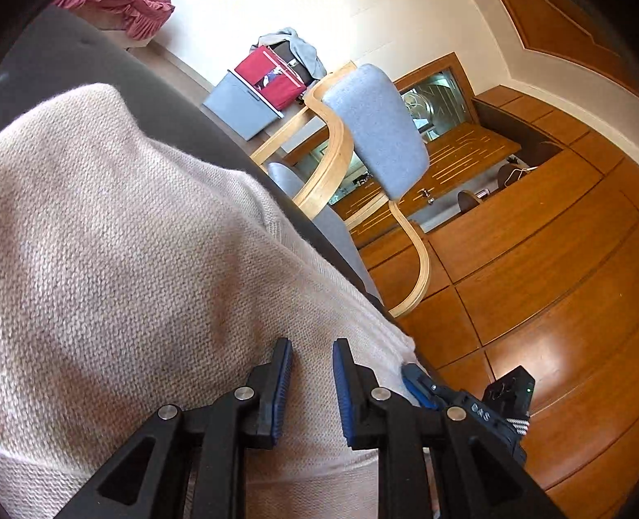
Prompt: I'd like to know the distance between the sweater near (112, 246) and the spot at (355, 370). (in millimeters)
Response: Just about 101 mm.

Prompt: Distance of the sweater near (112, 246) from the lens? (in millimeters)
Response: 64 mm from the camera.

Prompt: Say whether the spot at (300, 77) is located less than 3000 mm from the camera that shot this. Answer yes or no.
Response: Yes

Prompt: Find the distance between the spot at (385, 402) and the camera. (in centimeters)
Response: Roughly 7.1 cm from the viewpoint.

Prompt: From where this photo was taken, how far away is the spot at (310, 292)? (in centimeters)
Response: About 16.0 cm.

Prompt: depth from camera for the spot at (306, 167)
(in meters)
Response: 2.808 m, roughly.

